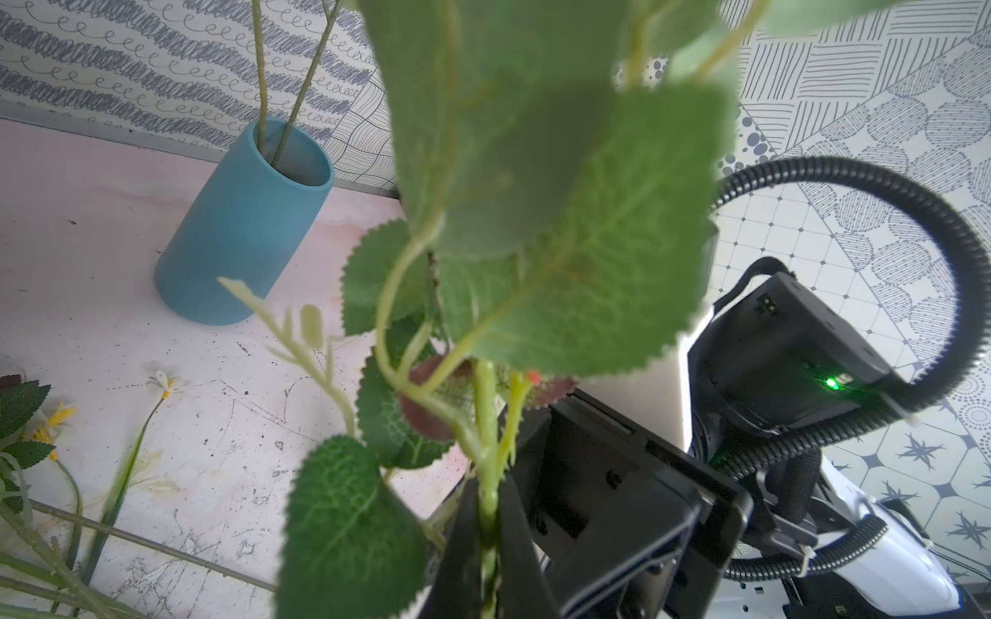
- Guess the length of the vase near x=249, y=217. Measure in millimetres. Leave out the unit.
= 217
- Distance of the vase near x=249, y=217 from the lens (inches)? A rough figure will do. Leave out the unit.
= 11
